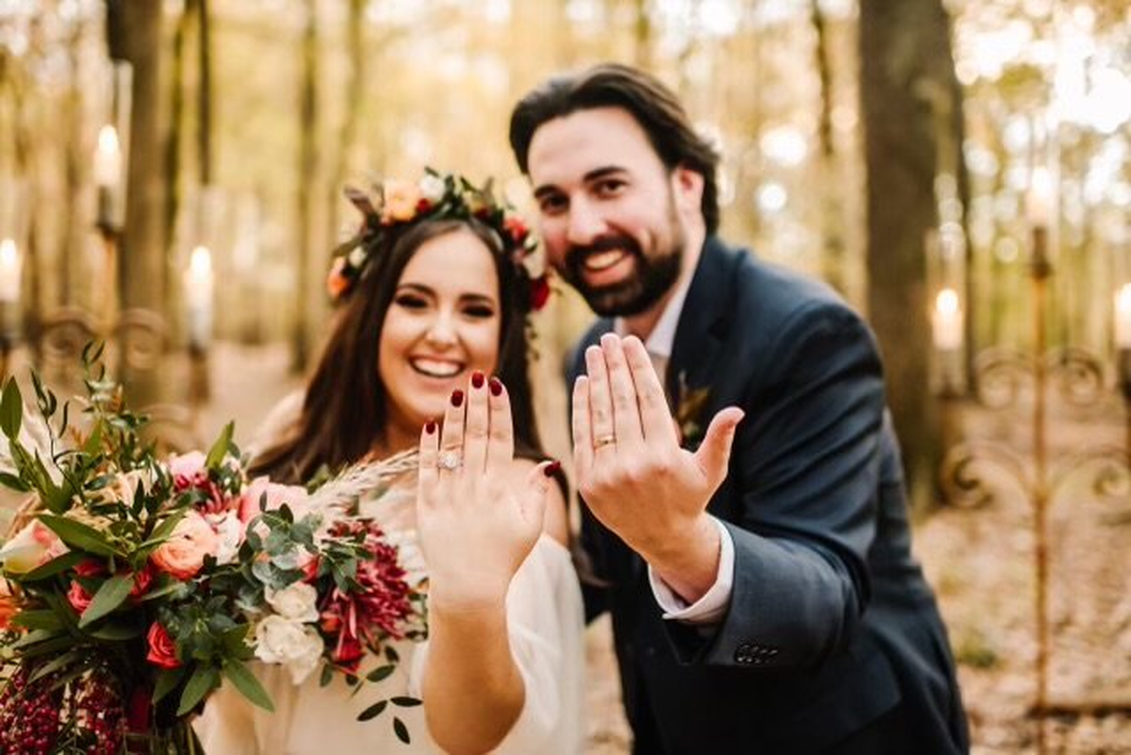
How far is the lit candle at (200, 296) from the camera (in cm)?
364.8
